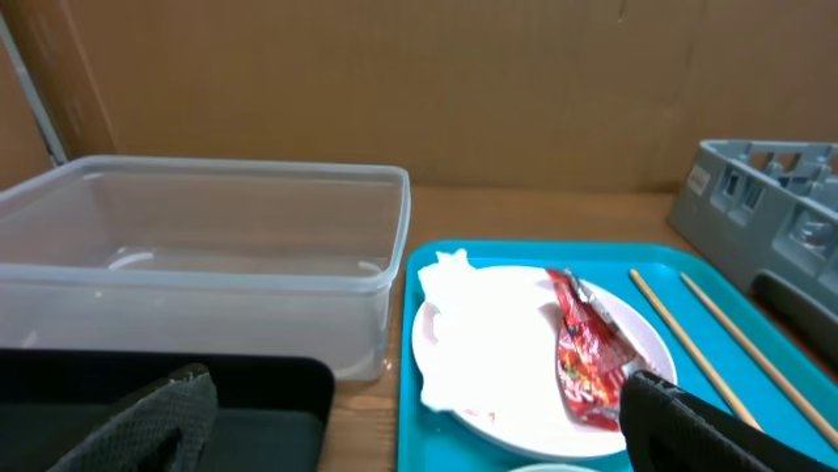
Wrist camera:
To line up on the teal tray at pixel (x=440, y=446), the camera view shows the gripper should go down.
The axial distance from the jaws to the white plate at pixel (x=537, y=432) is 11 centimeters.
Horizontally, the teal tray is offset from the gripper to the right.
